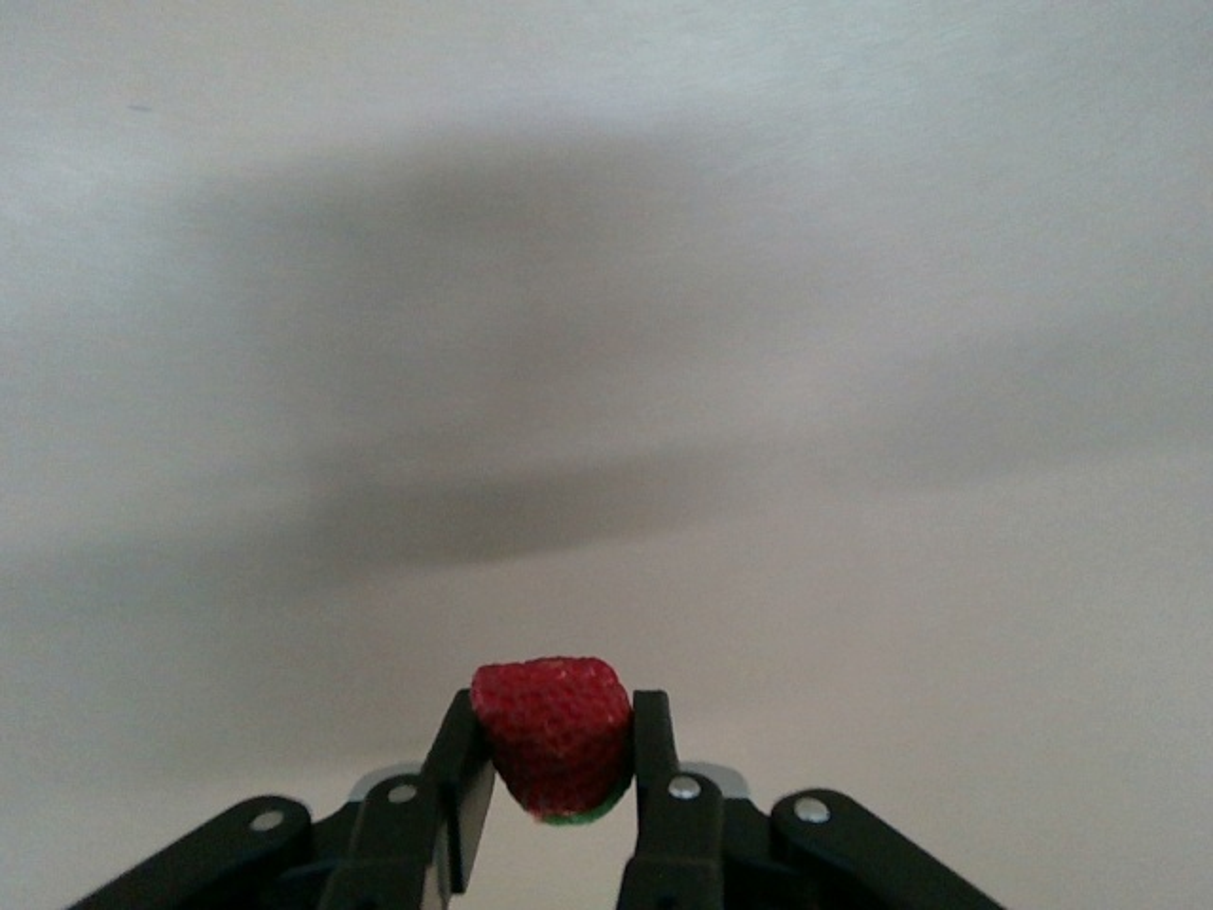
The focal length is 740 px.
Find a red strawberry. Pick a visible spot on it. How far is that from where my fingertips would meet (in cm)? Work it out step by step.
Where the fingertips would meet: pixel (562, 725), depth ≈ 16.4 cm
Red strawberry: pixel (554, 715), depth ≈ 14.4 cm
Ahead = object depth − fingertip depth = 14.4 − 16.4 = -2.0 cm
Right of the fingertips ≈ 0.0 cm
Down from the fingertips ≈ -0.9 cm
Straight-line distance = √(ahead² + right² + down²) = √((-2.0)² + 0.0² + (-0.9)²) = 2.2 cm
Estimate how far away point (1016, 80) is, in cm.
21.5
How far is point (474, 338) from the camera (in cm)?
25.2
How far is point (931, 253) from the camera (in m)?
0.24
